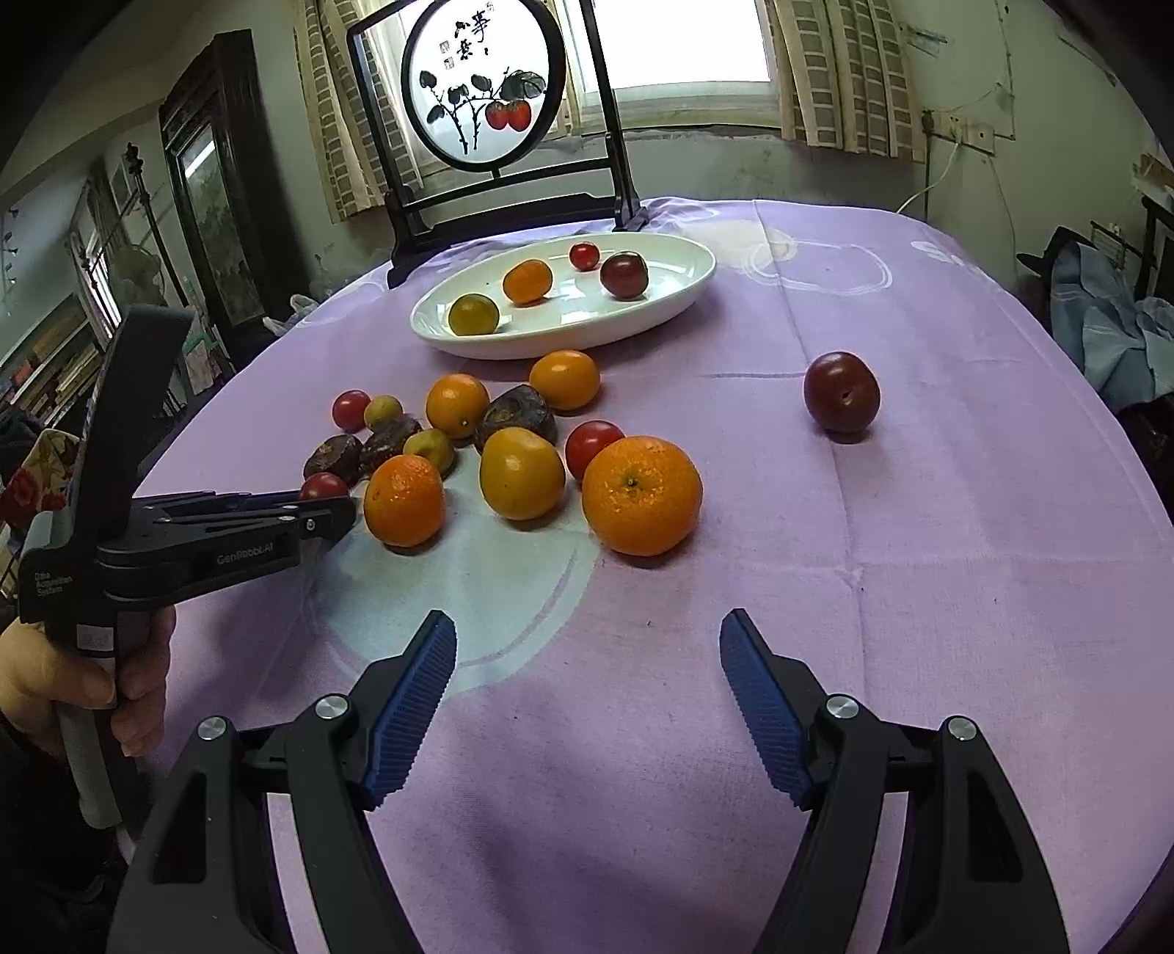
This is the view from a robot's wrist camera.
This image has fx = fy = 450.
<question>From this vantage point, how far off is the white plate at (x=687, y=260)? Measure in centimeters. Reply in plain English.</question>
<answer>The z-distance from the camera to the white plate at (x=687, y=260) is 35.2 cm.</answer>
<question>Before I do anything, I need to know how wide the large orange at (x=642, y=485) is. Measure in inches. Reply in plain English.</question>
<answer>The estimated width of the large orange at (x=642, y=485) is 1.7 in.</answer>
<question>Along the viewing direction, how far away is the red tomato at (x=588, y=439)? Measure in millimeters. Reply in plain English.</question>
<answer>From the lens, the red tomato at (x=588, y=439) is about 194 mm away.</answer>
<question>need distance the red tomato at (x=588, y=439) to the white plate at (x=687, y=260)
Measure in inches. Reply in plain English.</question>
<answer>The red tomato at (x=588, y=439) and the white plate at (x=687, y=260) sit about 10.2 in from each other.</answer>
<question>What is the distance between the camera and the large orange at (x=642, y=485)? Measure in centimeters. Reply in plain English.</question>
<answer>The camera sees the large orange at (x=642, y=485) at a depth of 15.6 cm.</answer>
